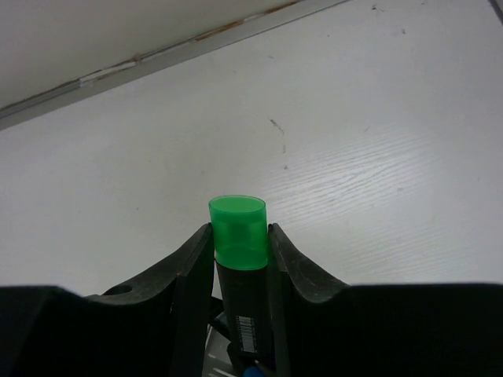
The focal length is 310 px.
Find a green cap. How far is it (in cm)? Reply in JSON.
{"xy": [237, 232], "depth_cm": 13.5}
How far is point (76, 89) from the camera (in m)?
0.404
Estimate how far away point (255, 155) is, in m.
0.341
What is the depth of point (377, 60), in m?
0.339
